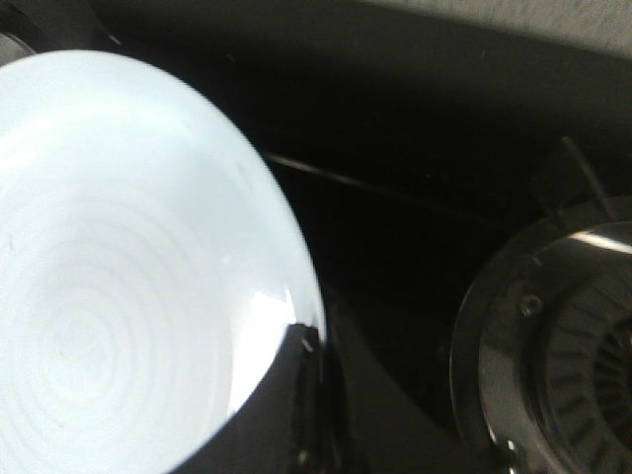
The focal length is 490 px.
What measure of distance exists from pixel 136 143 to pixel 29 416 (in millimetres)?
89

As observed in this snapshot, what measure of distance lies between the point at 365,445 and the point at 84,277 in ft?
0.377

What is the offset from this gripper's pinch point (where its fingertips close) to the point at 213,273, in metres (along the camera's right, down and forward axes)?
(-0.032, -0.018, 0.026)

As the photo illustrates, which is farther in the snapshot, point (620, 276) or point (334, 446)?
point (620, 276)

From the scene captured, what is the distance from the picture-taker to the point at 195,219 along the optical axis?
0.475ft

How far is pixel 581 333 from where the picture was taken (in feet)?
0.641

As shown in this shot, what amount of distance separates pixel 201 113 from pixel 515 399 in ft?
0.562

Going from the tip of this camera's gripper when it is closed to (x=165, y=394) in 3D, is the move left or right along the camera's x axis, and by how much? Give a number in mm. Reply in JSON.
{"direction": "left", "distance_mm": 45}

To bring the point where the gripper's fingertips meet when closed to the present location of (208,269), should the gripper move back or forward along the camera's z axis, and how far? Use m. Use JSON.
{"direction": "forward", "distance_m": 0.027}

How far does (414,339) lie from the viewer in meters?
0.233

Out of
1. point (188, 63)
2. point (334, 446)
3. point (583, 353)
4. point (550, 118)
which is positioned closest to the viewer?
point (334, 446)

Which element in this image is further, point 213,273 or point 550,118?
point 550,118

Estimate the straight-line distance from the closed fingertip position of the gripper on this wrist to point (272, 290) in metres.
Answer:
0.027

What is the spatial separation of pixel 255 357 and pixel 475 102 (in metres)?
0.195

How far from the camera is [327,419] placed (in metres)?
0.088

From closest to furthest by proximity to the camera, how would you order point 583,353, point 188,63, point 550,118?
point 583,353 → point 550,118 → point 188,63

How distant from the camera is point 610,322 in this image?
19.4 cm

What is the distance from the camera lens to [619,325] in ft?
0.635

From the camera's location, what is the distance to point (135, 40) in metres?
0.307

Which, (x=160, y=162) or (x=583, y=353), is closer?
(x=160, y=162)

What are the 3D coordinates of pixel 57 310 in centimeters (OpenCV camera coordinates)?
(-7.9, 2.6, 15.1)

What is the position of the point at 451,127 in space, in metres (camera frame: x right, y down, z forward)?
(0.075, -0.052, 0.262)

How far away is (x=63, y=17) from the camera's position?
31.8cm

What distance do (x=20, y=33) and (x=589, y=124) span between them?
34.9cm

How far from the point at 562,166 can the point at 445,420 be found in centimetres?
12.5

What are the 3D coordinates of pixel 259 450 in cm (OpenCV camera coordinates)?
(-0.7, 3.0, 6.6)

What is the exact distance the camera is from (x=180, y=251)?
0.146 m
